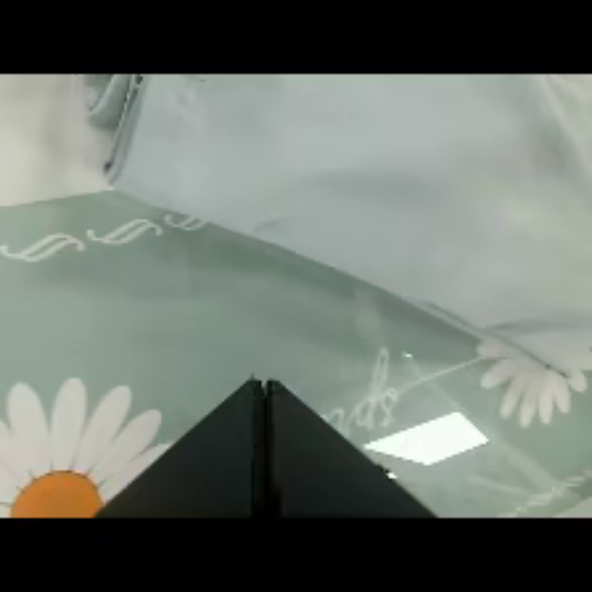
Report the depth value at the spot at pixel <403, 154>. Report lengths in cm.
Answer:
I'd estimate 34.5 centimetres.
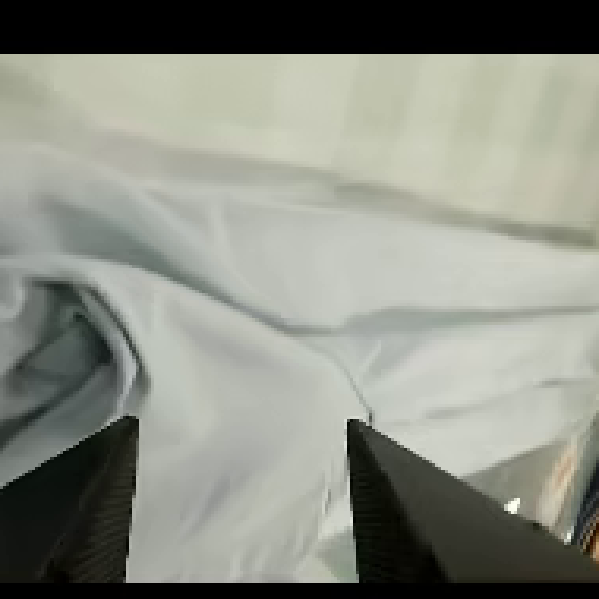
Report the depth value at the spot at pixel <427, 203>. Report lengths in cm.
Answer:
I'd estimate 33.4 centimetres.
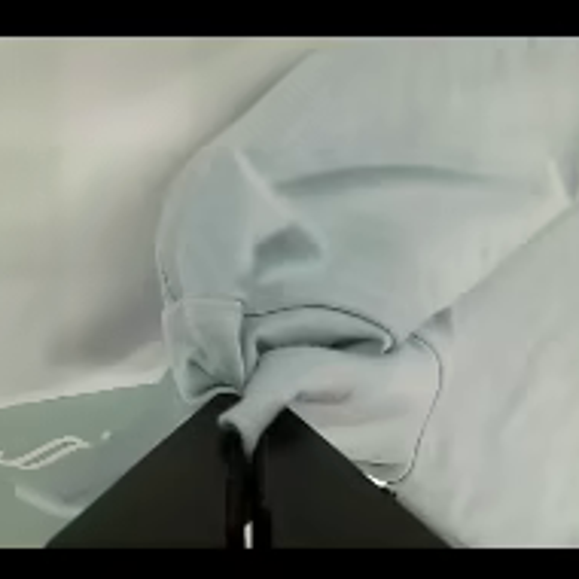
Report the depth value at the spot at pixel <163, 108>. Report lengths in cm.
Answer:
I'd estimate 22.5 centimetres.
